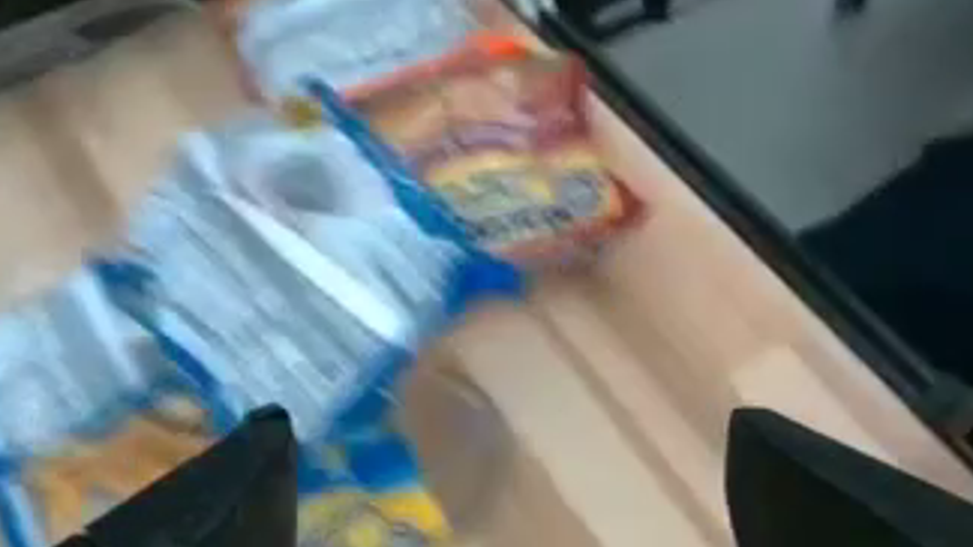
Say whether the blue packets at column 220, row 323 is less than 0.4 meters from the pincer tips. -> yes
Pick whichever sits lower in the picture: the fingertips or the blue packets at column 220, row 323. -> the fingertips
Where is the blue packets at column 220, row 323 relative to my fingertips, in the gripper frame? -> left by 0.081 meters, down by 0.069 meters and forward by 0.209 meters
